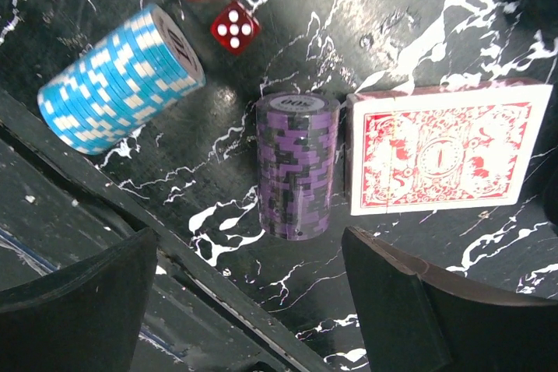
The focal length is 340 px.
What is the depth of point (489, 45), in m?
0.163
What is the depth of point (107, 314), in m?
0.098
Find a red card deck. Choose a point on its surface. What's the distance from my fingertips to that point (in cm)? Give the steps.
Where the fingertips would meet: pixel (250, 232), depth: about 14.9 cm
Red card deck: pixel (440, 142), depth: about 16.9 cm
Ahead = object depth - fingertip depth = 16.9 - 14.9 = 2.0 cm
Right of the fingertips: about 9.5 cm
Down from the fingertips: about -4.2 cm
Distance = sqrt(ahead^2 + right^2 + down^2) = sqrt(2.0^2 + 9.5^2 + (-4.2)^2) = 10.6 cm
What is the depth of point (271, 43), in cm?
16.7
